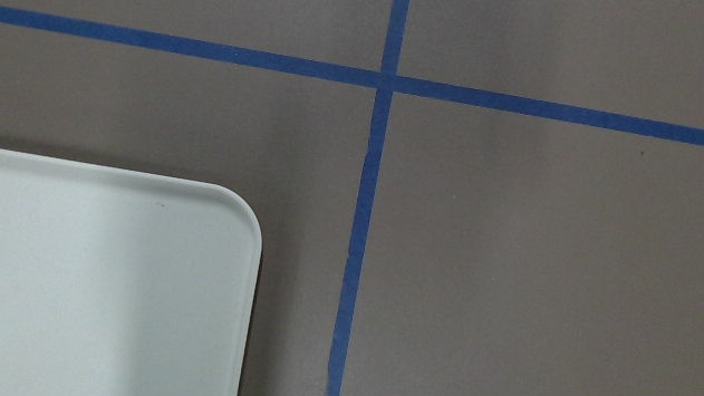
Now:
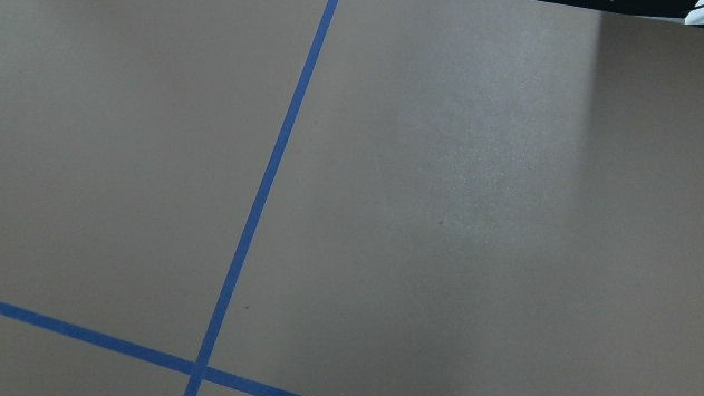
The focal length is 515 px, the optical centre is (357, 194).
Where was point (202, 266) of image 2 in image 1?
out of view
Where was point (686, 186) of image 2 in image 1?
out of view
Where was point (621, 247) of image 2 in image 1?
out of view
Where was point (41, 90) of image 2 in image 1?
out of view
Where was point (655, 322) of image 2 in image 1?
out of view
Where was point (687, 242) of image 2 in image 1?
out of view
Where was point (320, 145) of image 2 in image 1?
out of view
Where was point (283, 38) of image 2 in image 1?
out of view
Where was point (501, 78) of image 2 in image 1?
out of view
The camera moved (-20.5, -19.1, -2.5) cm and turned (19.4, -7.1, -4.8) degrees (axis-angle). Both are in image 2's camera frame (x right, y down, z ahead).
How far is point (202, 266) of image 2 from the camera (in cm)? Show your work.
Same point in image 1: out of view, so can't triangulate
Estimated depth: about 43.0 cm
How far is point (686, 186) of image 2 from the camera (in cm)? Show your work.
Same point in image 1: out of view, so can't triangulate
Estimated depth: about 41.7 cm
